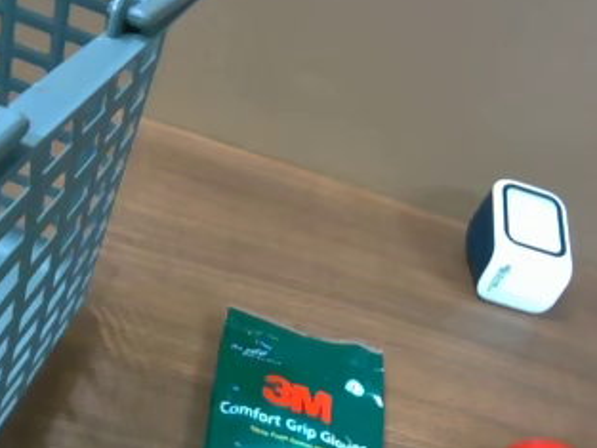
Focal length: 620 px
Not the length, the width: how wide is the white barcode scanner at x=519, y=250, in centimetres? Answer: 11.0
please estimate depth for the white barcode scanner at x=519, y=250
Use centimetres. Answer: 62.3
